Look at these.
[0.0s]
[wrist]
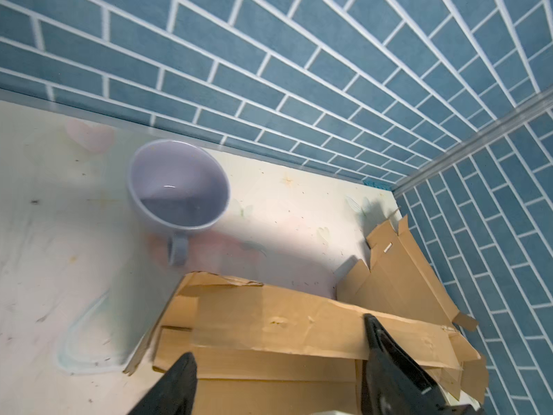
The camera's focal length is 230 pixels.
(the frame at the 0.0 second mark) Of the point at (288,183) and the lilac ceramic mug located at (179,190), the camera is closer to the lilac ceramic mug located at (179,190).
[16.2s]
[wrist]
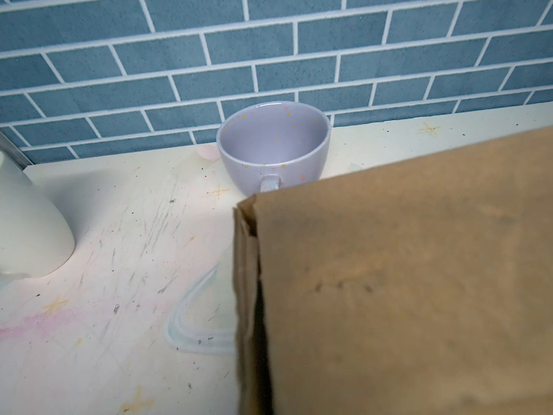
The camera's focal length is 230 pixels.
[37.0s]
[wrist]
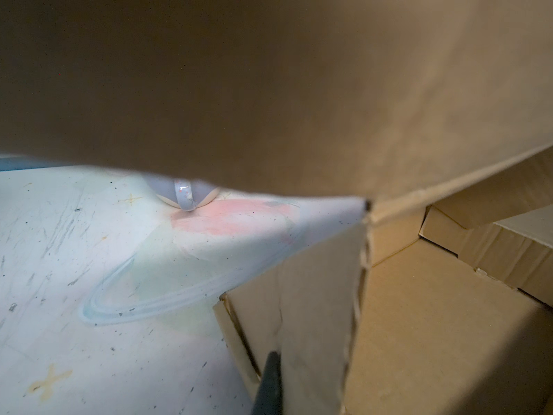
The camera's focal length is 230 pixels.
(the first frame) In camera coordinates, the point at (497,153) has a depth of 640 millimeters.
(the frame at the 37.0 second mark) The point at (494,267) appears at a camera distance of 254 millimeters.
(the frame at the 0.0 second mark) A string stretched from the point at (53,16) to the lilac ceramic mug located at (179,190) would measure 211 millimeters.
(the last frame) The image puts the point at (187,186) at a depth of 252 millimeters.
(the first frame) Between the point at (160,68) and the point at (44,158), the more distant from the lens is the point at (160,68).
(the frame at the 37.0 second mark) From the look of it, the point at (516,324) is 221 millimeters from the camera.
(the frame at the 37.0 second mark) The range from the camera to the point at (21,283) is 224 millimeters.
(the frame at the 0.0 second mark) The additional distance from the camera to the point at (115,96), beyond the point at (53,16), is 88 millimeters.
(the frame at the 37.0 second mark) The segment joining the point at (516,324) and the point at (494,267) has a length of 56 millimeters.
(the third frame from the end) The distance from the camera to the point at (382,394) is 73 millimeters.
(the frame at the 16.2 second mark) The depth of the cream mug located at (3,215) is 198 millimeters.
